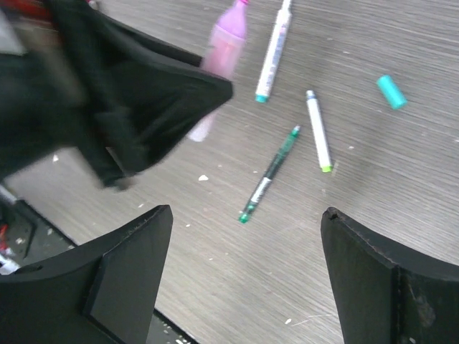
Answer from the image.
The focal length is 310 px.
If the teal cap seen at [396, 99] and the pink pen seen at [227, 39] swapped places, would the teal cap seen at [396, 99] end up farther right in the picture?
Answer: no
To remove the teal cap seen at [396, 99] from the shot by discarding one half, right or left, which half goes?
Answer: right
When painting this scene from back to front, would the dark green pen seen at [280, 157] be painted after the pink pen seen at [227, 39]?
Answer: no
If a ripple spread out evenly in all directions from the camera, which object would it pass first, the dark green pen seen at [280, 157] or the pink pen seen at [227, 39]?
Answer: the pink pen
